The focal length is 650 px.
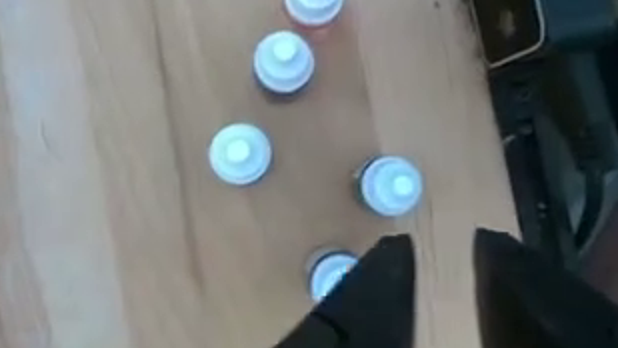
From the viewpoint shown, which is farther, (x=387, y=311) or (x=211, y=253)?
(x=211, y=253)

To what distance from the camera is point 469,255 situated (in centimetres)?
23.0

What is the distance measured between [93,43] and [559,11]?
0.495 ft

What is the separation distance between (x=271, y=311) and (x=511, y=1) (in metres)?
0.129

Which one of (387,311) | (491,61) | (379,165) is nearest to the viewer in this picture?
(387,311)

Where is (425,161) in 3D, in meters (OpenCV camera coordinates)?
(0.042, -0.005, 0.229)

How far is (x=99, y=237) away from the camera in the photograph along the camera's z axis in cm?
22.2

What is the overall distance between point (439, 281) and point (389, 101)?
6.6 cm

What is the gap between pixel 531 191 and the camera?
9.13 inches

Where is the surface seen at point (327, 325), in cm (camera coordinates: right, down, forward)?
(0.2, 1.7, 7.3)

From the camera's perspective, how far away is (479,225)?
230 millimetres

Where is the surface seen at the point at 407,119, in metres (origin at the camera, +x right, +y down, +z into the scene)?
(0.036, -0.020, 0.229)

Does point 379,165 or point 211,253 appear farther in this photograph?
point 211,253

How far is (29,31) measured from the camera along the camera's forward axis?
0.222 metres

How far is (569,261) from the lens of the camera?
0.233m

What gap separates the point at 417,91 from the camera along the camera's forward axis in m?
0.230

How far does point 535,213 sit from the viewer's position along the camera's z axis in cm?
23.2

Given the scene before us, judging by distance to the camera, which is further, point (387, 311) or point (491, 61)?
point (491, 61)

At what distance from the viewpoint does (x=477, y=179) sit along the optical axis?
23.0 centimetres

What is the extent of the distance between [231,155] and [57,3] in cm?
9.2

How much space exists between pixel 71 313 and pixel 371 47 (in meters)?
0.134

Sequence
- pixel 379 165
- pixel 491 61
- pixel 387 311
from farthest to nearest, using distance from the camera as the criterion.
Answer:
pixel 491 61 → pixel 379 165 → pixel 387 311

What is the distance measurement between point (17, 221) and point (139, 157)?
0.043 metres
